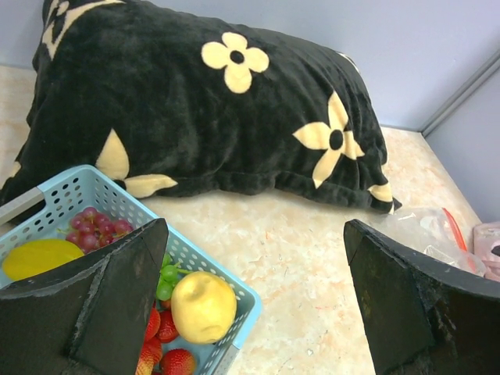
**Question:** How far does the blue basket lie from the point of view of this shot (mm)? No need to be exact.
**Answer:** Approximately 400 mm.

**Question:** What would you say the width of the yellow fruit at pixel [204, 300] is (mm)? No need to be exact.
**Answer:** Approximately 72 mm.

**Question:** Range to the yellow fruit at pixel [204, 300] (mm)? No need to be exact.
**Answer:** Approximately 322 mm.

**Question:** Let me check the distance from the yellow fruit at pixel [204, 300] to the pillow at pixel [184, 105]. (in mm) No need to be exact.
**Answer:** Approximately 250 mm.

**Question:** what depth is the pillow at
(in mm) No need to be exact.
**Answer:** Approximately 411 mm.

